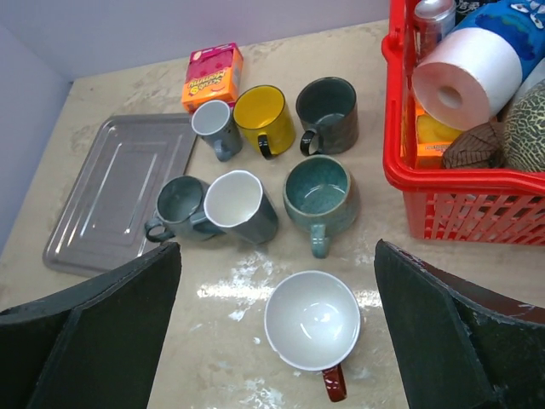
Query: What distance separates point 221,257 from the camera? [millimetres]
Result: about 538 mm
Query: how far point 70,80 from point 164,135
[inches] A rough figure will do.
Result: about 16 in
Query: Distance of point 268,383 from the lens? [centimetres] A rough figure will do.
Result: about 44 cm
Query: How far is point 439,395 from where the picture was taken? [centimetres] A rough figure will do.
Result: about 9 cm
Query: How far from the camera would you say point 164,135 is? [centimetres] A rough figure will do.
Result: about 68 cm
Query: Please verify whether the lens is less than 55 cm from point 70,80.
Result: nope
